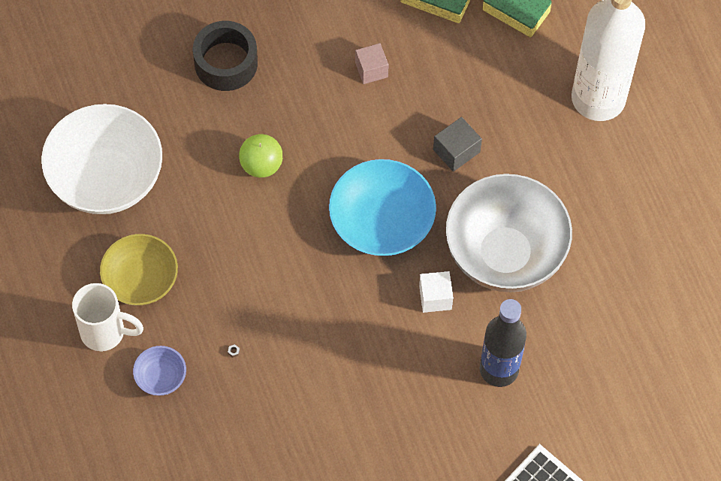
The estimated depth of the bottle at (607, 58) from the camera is 3.26 metres.
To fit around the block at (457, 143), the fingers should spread 0.07 metres.
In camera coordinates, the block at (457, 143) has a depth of 3.36 metres.
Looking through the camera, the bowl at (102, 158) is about 3.39 metres away.
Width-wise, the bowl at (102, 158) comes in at 0.18 metres.
